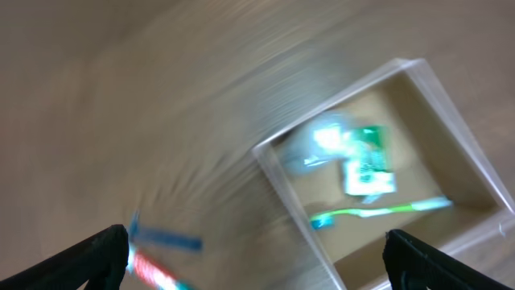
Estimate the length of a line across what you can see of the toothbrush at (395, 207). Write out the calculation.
Real size ~ 18.9 cm
Edges: (310, 222), (447, 199)
Size in the image = sqrt((447 - 310)**2 + (222 - 199)**2) = 139 px
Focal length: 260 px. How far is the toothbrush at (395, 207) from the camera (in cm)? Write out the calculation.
Distance from the camera = focal length * real size / size in the image = 260 * 18.9 / 139 = 35.4 cm
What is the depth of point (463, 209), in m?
0.350
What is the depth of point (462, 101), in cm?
36.4
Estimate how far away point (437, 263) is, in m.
0.068
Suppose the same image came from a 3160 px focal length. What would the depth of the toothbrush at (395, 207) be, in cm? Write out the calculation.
Distance from the camera = focal length * real size / size in the image = 3160 * 18.9 / 139 = 429.7 cm
